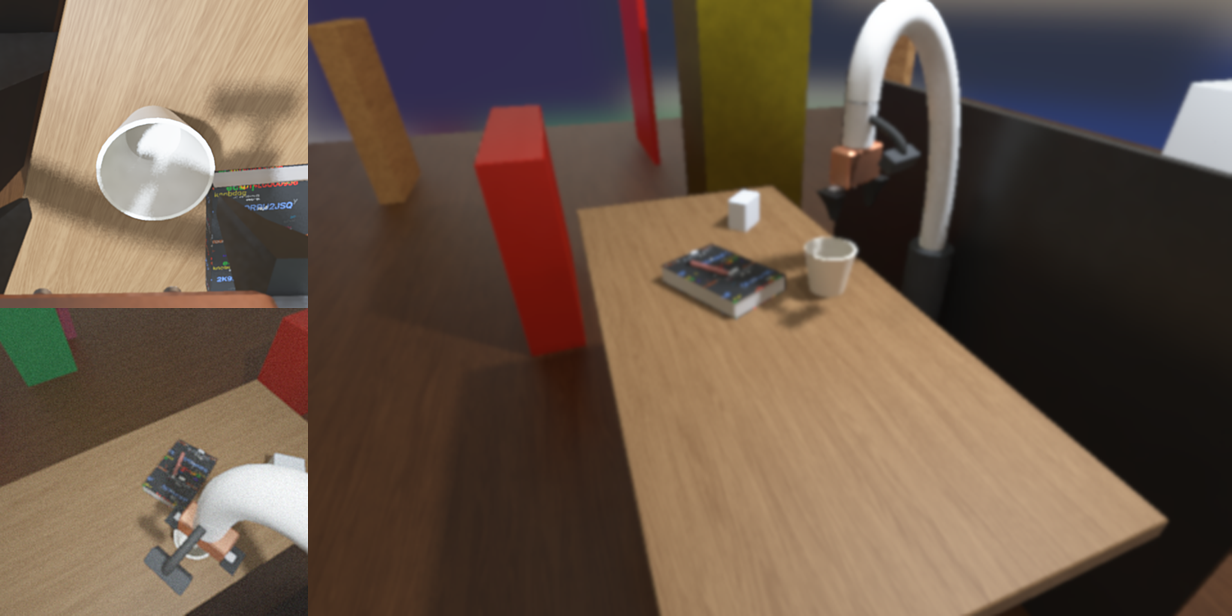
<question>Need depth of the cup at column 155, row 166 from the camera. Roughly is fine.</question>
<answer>The camera is 270 millimeters from the cup at column 155, row 166.</answer>
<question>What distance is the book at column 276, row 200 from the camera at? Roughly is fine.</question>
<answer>The depth is 271 millimeters.</answer>
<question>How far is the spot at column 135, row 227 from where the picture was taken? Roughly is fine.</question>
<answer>327 millimeters from the camera.</answer>
